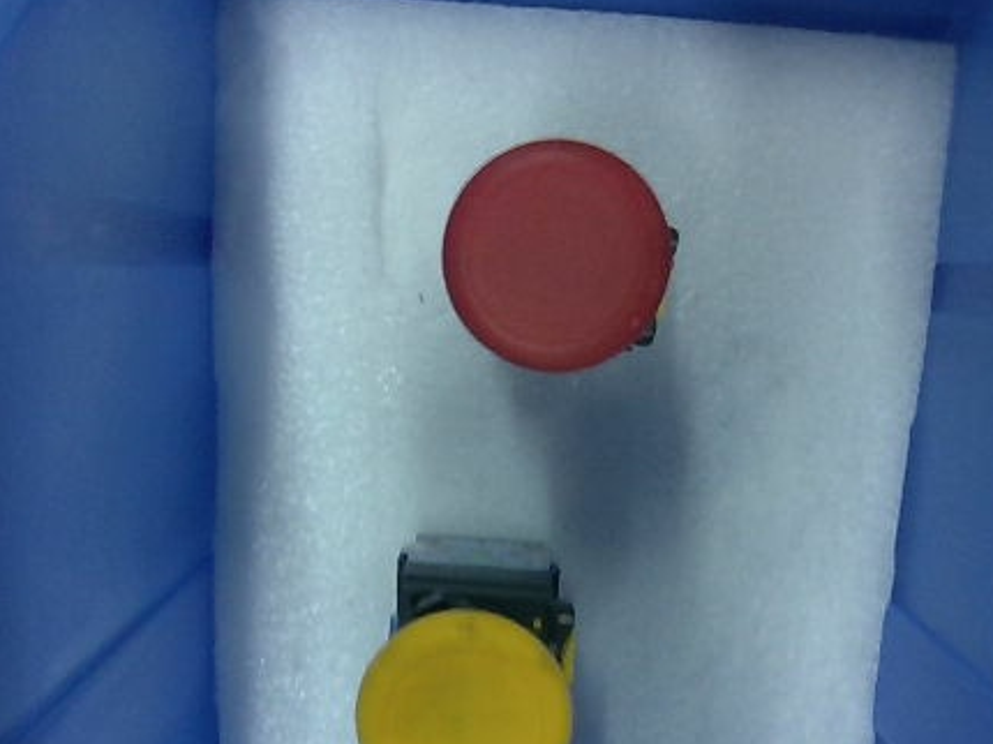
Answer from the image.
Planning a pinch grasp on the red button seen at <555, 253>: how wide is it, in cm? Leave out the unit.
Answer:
4
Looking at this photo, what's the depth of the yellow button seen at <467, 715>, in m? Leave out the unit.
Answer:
0.19
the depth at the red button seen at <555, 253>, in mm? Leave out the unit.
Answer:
175
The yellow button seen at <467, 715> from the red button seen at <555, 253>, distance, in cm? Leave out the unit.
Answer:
8
